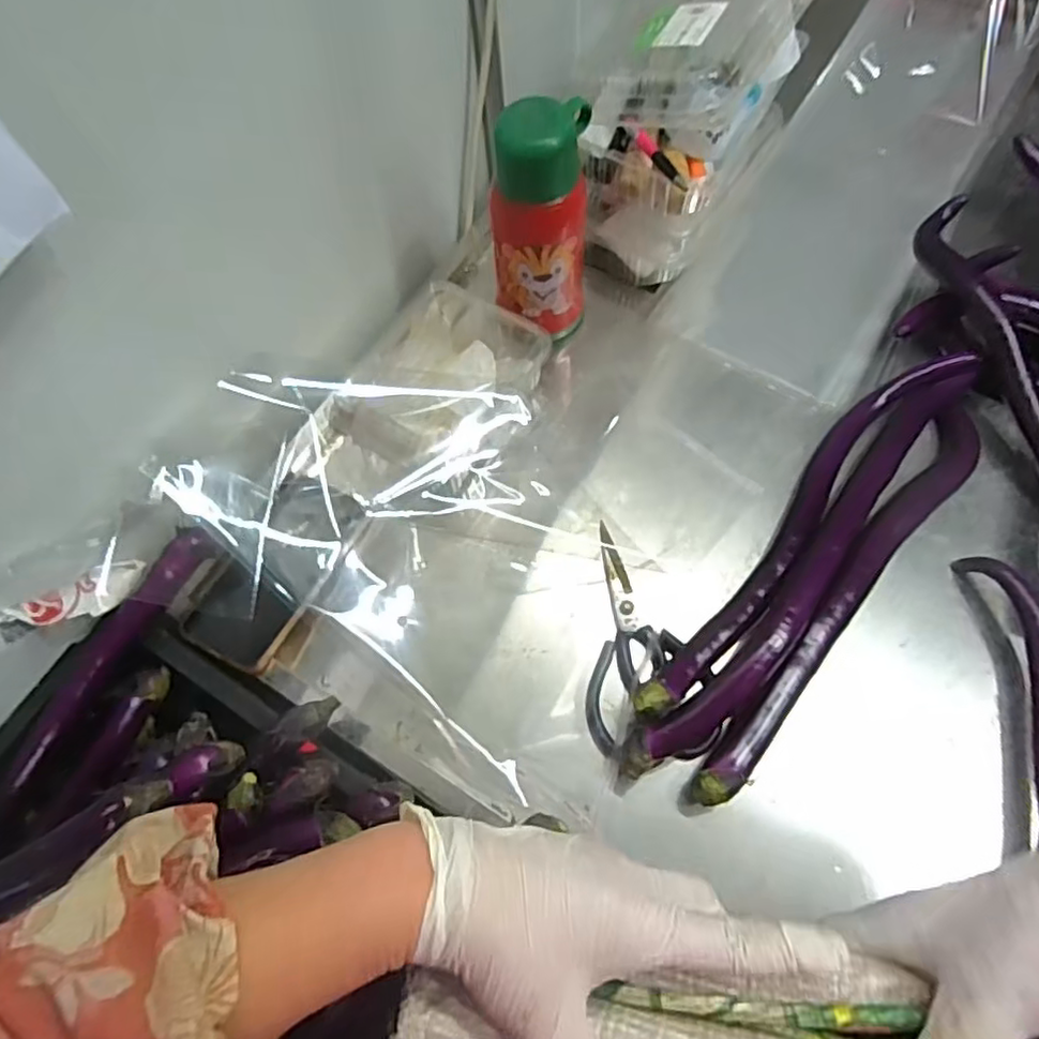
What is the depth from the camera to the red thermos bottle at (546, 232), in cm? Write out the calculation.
Edge pixels: (545, 96), (536, 325)
Physical size across the line of sight ≈ 19.4 cm
Size in pixels = √((545 − 536)² + (325 − 96)²) = 229 px
Focal length ≈ 680 px
Depth = focal length × physical size / size in pixels = 680 × 19.4 / 229 = 57.6 cm
